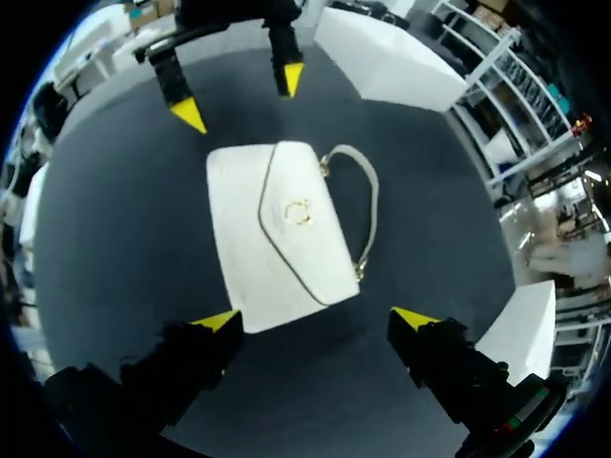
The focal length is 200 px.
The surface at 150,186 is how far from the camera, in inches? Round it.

The camera is 9 inches from the surface at 150,186.

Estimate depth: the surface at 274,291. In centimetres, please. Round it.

The depth is 18 centimetres.

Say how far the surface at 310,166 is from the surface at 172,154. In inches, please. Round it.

I get 9 inches.

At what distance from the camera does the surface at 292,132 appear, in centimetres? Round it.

The camera is 30 centimetres from the surface at 292,132.

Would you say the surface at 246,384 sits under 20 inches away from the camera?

Yes

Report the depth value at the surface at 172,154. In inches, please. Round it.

Around 10 inches.

